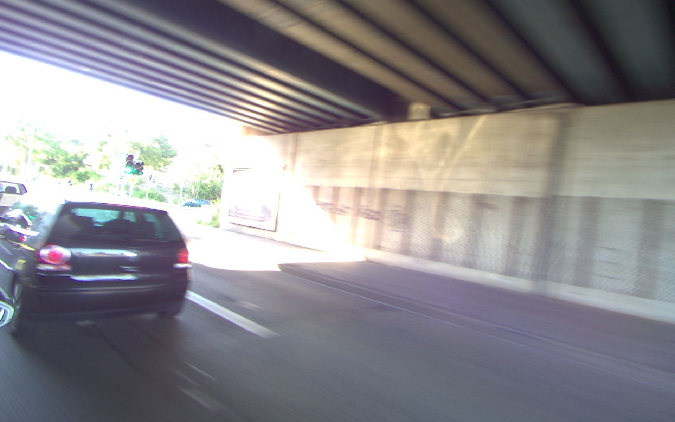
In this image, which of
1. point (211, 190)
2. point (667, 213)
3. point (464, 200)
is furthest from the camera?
point (211, 190)

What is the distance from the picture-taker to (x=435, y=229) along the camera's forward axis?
10415 mm

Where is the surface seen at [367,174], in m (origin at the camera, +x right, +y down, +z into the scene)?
(0.99, -1.54, 12.21)

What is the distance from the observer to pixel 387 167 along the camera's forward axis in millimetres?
11705

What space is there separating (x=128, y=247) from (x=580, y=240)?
29.5 ft

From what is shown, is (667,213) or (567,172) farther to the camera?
(567,172)

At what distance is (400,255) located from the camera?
11132 mm

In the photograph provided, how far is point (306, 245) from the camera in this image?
548 inches

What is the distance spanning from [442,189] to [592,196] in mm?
3659

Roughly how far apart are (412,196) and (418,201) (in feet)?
0.86

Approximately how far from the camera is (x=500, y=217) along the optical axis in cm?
924

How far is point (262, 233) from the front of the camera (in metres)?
15.9

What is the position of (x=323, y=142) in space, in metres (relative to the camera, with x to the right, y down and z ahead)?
(-0.59, -2.95, 13.71)

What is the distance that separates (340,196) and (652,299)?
29.4ft

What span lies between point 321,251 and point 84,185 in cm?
6054

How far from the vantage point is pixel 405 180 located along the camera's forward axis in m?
11.2

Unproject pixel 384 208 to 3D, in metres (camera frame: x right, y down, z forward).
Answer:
(1.53, -0.40, 11.67)

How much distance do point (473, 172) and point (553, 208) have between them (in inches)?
88.0

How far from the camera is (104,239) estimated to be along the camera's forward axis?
3.28 m

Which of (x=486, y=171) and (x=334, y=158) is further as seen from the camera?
(x=334, y=158)

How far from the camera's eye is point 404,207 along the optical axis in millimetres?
11163

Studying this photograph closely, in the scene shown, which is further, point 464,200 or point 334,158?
point 334,158

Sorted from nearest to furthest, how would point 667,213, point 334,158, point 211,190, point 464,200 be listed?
1. point 667,213
2. point 464,200
3. point 334,158
4. point 211,190
